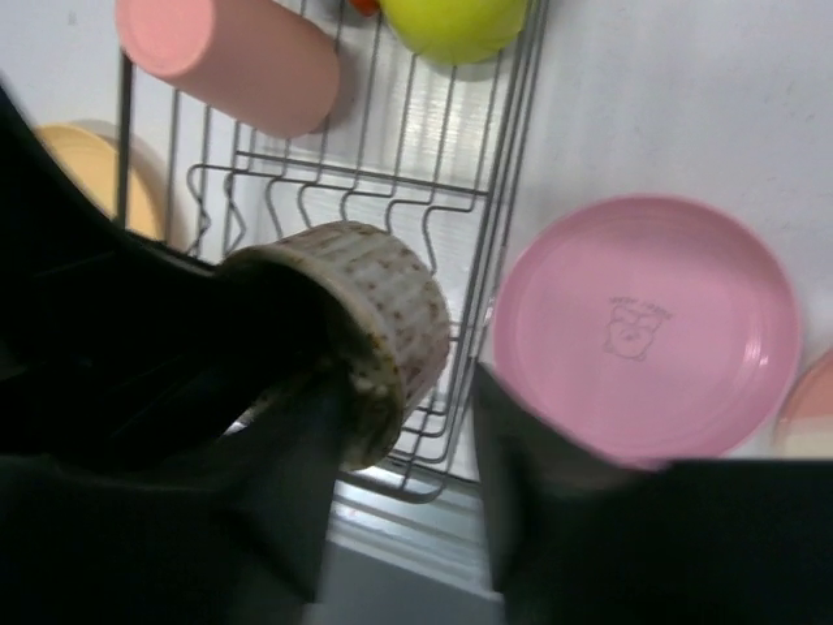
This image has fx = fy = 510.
The gripper must shift which way to line up with the plate at <648, 318>, left or right?
right
The plate at <648, 318>: still ahead of the fingertips after they advance 7.4 inches in the direction they face? Reply YES or NO.
NO
